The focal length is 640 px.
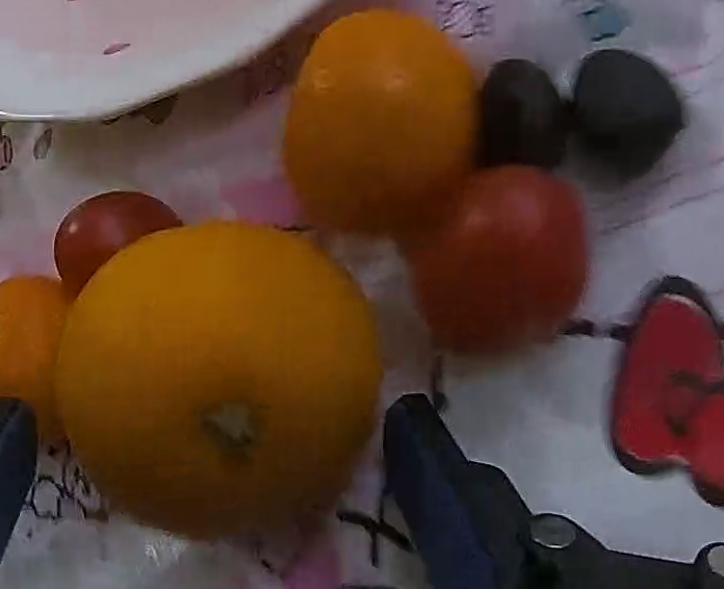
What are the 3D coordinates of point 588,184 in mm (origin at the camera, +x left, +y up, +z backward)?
(-46, 21, -121)

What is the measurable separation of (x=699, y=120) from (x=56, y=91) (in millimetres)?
152

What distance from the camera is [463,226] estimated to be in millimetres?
105

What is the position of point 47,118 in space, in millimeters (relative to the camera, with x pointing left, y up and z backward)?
(74, 42, -136)

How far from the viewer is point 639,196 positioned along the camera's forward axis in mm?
118

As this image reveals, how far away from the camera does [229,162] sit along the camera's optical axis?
0.490 feet

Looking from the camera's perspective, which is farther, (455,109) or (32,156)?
(32,156)

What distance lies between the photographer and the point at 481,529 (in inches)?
3.27

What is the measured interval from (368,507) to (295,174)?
0.067 meters

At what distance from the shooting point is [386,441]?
0.114 m

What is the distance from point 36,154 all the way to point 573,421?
160 mm

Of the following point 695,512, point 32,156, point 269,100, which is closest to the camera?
point 695,512

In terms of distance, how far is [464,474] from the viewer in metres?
0.093

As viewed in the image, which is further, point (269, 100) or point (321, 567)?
point (269, 100)

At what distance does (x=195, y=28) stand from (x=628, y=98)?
11.1 cm

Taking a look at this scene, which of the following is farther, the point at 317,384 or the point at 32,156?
the point at 32,156

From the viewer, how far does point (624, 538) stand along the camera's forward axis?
10.0 centimetres

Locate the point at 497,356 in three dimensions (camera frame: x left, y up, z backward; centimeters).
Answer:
(-2.7, -1.2, -12.5)

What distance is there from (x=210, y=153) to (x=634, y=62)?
100mm

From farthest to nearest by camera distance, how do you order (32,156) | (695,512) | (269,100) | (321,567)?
1. (32,156)
2. (269,100)
3. (321,567)
4. (695,512)

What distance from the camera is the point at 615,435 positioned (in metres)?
0.109

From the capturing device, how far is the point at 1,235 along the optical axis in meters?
0.170

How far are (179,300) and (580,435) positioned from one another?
0.247 feet
